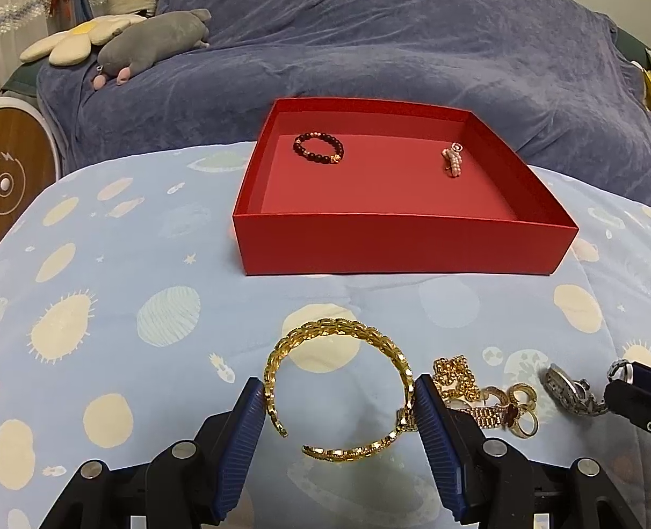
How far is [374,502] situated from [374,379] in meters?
0.066

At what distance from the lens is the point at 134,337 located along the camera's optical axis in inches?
7.31

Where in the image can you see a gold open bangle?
[339, 355]

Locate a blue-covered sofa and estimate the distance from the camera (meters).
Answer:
[366, 49], 0.823 meters

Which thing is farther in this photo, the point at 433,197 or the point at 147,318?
the point at 433,197

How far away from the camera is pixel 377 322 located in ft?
0.642

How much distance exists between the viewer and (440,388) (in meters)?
0.165

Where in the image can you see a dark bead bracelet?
[318,148]

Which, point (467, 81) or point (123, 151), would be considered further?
point (123, 151)

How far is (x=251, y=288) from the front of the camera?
21.4 cm

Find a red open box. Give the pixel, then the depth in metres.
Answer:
[404, 247], 0.206 metres

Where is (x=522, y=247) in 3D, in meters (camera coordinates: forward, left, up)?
(0.204, -0.137, 0.015)

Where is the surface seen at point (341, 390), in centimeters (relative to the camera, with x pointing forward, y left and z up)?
(16.5, -0.8, -6.6)

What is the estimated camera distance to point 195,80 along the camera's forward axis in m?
0.727

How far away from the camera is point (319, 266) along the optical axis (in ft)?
0.710

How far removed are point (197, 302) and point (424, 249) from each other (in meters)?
0.150

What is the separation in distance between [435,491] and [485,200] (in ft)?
0.870

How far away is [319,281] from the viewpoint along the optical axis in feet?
0.715

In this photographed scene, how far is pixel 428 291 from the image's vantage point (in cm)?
21.2

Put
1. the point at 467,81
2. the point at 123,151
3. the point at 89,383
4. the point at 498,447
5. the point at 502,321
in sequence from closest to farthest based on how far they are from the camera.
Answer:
the point at 498,447, the point at 89,383, the point at 502,321, the point at 467,81, the point at 123,151

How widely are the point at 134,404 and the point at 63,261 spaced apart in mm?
180
